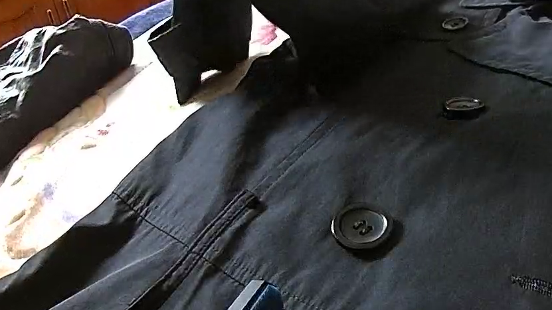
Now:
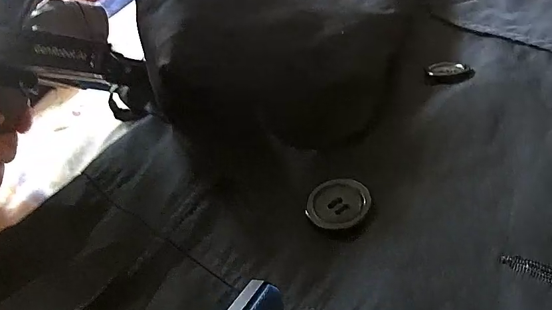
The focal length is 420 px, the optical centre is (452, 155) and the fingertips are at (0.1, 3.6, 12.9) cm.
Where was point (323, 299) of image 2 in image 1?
[346, 309]
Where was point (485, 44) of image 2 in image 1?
[499, 79]
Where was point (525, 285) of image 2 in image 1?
[533, 299]
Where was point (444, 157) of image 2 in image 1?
[461, 184]
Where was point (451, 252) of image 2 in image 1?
[466, 270]
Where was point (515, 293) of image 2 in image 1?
[524, 306]
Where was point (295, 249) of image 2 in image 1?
[320, 265]
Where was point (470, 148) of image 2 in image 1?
[485, 176]
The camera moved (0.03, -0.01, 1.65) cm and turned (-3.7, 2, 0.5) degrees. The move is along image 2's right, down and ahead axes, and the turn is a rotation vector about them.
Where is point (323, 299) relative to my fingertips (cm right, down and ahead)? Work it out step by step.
In image 1: (346, 309)
Lens distortion: large, but it has little effect on this depth
Corrected for the turn = (346, 309) rotated by (3.7, -2, -0.5) degrees = (334, 281)
Disparity in y = 281 − 299 = -18 px
Pixels from centre = 281 − 155 = 126 px
Depth = (focal length × move down − pixels from centre × move ahead) / disparity = (420 × (-0.01) − 126 × 1.65) / (-18) = (-4.2 − 207.9) / (-18) = -212.1 / (-18) = 11.8 cm
Right of the camera ≈ -3.9 cm
Down from the camera ≈ 4.4 cm
Offset = (right, down, depth) − fingertips = (-3.9, 4.4, 11.8) − (0.1, 3.6, 12.9) = (-4.0, 0.8, -1.1) cm
Would closing now pinch that exact spot? maybe
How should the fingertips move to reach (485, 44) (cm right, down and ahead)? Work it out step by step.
In image 1: (499, 79)
Lens distortion: small
Corrected for the turn = (499, 79) rotated by (3.7, -2, -0.5) degrees = (484, 51)
Disparity in y = 51 − 44 = 7 px, too small to triangulate
Depth by eye ≈ 24.2 cm
Right of the camera ≈ 1.9 cm
Down from the camera ≈ -6.6 cm
Offset = (right, down, depth) − fingertips = (1.9, -6.6, 24.2) − (0.1, 3.6, 12.9) = (1.8, -10.2, 11.3) cm
Would closing now pinch that exact spot? no
